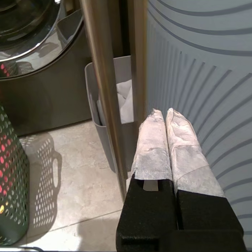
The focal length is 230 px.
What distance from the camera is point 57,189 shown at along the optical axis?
0.80m

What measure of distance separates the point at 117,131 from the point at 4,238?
47.0 cm

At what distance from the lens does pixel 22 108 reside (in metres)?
0.81

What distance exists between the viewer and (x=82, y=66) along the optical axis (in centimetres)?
74.7

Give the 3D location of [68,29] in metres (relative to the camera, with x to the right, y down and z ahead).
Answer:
(-0.153, -0.259, 0.640)

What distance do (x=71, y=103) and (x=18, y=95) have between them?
0.555ft

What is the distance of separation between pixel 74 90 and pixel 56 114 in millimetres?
129

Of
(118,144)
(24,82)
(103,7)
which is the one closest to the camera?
(103,7)

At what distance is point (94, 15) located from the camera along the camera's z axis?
0.22 m

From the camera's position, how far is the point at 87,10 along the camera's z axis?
221 millimetres

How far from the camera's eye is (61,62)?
71.7 centimetres

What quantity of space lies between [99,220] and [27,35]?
0.57 meters

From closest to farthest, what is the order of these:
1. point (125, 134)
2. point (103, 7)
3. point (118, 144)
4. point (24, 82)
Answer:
point (103, 7) → point (118, 144) → point (125, 134) → point (24, 82)

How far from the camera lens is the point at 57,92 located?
80.0 cm

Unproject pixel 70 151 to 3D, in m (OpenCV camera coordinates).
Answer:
(-0.203, 0.094, 0.886)

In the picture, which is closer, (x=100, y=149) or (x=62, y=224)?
(x=62, y=224)

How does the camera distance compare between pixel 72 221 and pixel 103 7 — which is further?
pixel 72 221

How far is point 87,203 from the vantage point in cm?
76.7

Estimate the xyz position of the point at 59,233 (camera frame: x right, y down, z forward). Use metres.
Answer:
(-0.196, 0.321, 0.710)

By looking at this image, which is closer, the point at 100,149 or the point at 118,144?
the point at 118,144

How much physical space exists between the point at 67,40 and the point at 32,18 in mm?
97

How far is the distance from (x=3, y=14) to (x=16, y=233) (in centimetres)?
56.3

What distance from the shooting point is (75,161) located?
0.86m
